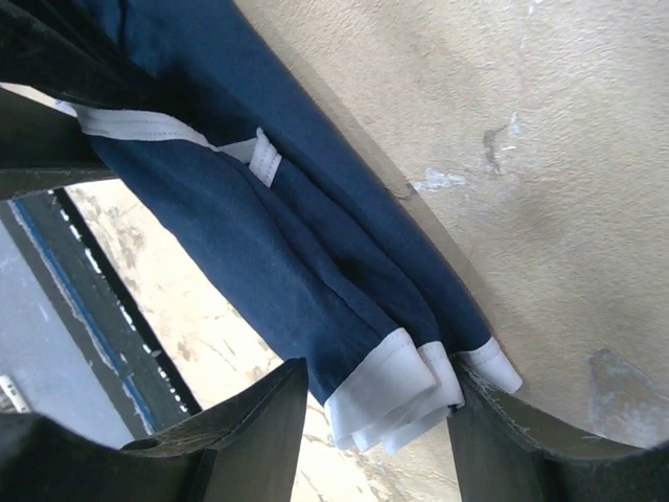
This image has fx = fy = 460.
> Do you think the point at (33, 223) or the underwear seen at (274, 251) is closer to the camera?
the underwear seen at (274, 251)
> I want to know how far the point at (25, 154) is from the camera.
~14.7 cm
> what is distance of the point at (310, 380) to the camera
~15.2 cm
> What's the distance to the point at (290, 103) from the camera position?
~14.6 cm
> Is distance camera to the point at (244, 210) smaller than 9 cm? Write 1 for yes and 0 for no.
0
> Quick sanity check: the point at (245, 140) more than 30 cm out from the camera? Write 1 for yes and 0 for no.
0
